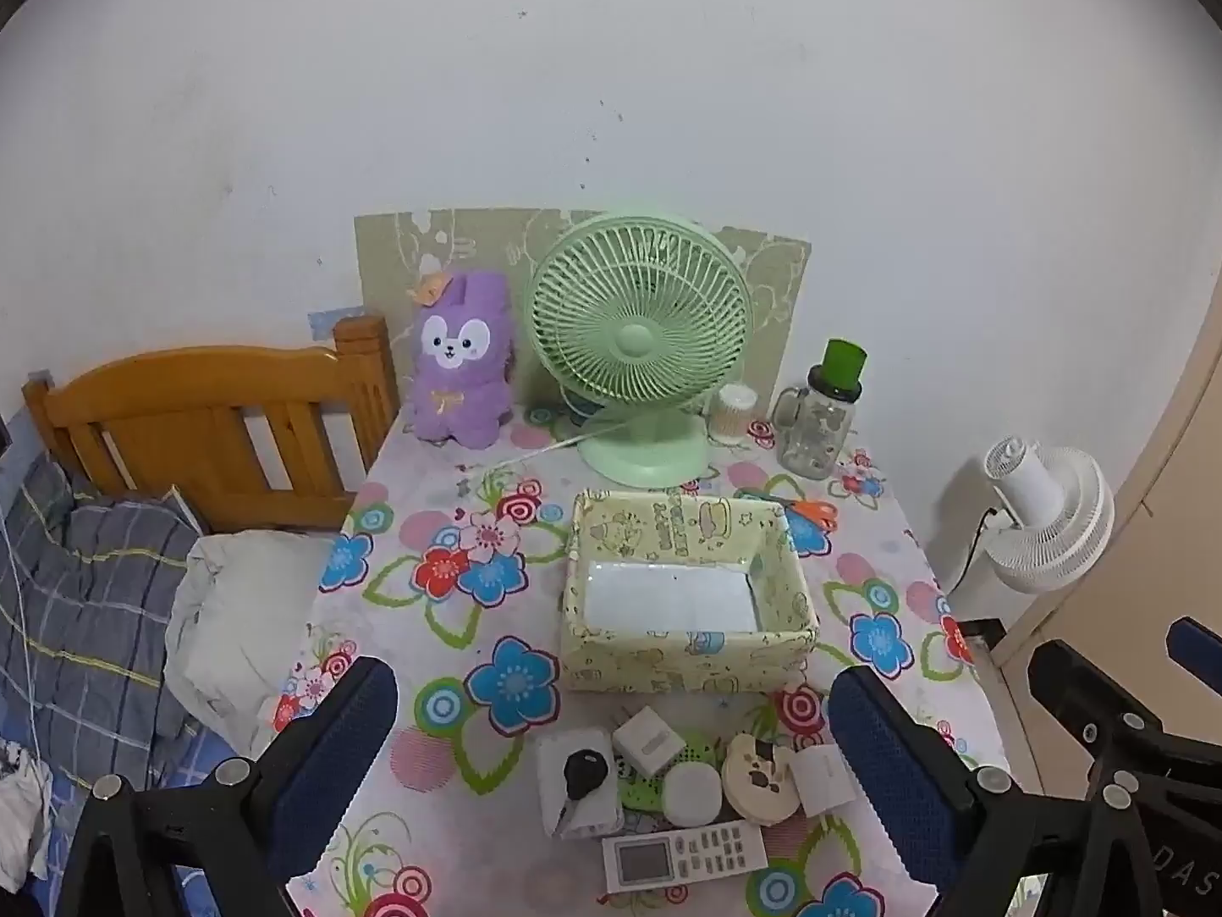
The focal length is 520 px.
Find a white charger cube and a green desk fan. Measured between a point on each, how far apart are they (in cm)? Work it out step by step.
White charger cube: pixel (643, 740), depth ≈ 37.1 cm
Green desk fan: pixel (638, 308), depth ≈ 42.9 cm
Gap in the image plane ≈ 35.1 cm
Depth gap = 42.9 - 37.1 = 5.8 cm
Distance = √(gap in the image plane² + depth gap²) = √(35.1² + 5.8²) = 35.6 cm
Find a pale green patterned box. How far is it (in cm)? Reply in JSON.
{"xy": [614, 526], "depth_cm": 49.2}
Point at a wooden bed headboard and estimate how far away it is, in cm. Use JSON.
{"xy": [168, 411], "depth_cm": 65.4}
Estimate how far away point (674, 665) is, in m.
0.389
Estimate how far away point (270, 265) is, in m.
0.557
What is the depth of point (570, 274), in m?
0.425
